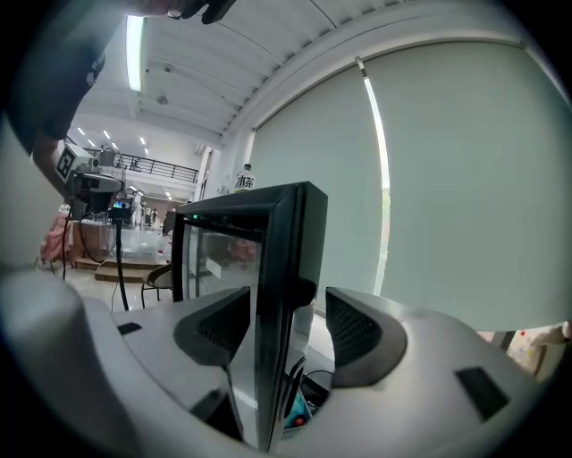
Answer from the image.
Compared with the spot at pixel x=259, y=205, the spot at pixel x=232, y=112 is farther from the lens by 177.9 cm.
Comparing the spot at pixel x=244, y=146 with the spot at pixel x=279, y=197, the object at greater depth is the spot at pixel x=244, y=146.
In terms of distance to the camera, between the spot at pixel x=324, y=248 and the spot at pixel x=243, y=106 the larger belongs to the spot at pixel x=243, y=106.
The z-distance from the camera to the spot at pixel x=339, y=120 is 86.5 cm.
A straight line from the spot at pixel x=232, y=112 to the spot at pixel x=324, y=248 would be 265.5 cm long.
